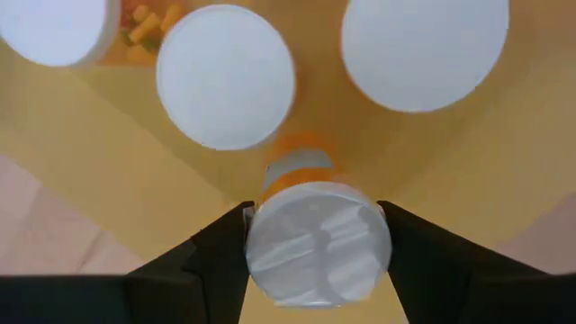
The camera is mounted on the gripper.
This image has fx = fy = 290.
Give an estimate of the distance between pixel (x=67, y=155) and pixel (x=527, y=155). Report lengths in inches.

10.4

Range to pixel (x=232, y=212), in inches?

3.7

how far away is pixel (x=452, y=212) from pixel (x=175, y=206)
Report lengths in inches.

6.4

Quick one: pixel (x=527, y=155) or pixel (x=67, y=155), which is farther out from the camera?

pixel (x=67, y=155)

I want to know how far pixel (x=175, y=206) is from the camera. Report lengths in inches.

7.1

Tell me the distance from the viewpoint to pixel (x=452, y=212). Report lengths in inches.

6.3

